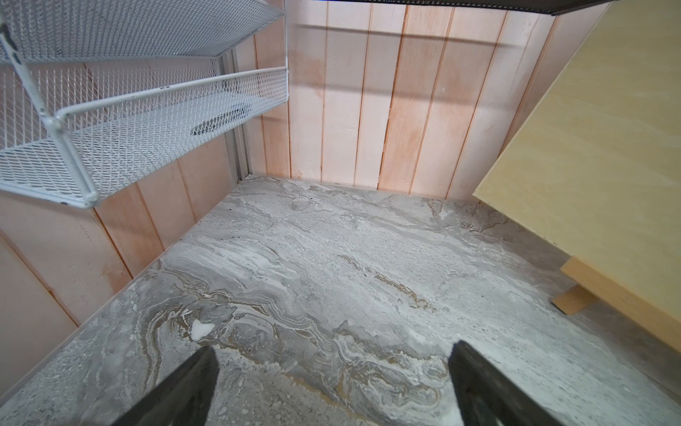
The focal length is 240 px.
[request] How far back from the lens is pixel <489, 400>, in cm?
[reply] about 7.2 cm
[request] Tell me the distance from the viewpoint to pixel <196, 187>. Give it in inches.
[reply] about 15.8 in
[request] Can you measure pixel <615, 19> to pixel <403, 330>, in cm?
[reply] about 36.1 cm
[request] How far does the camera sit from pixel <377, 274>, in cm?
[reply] about 28.1 cm
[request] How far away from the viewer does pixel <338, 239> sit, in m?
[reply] about 0.328 m
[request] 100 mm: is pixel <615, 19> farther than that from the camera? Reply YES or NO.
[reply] YES
